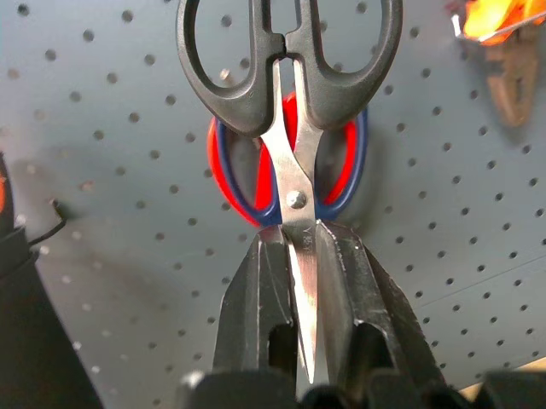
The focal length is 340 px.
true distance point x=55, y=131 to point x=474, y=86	0.26 m.
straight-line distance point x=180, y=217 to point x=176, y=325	0.09 m.
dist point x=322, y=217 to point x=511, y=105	0.14 m.
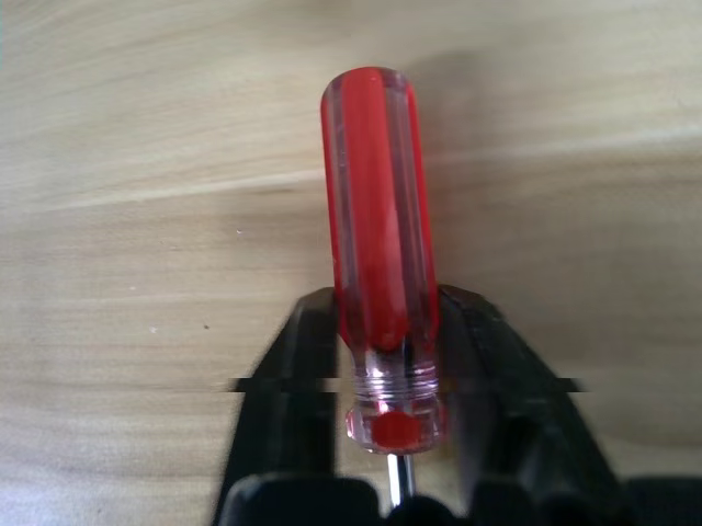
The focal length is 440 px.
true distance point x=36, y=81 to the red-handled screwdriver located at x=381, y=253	0.14 m.
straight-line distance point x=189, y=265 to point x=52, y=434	0.07 m.
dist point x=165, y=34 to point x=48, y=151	0.06 m.
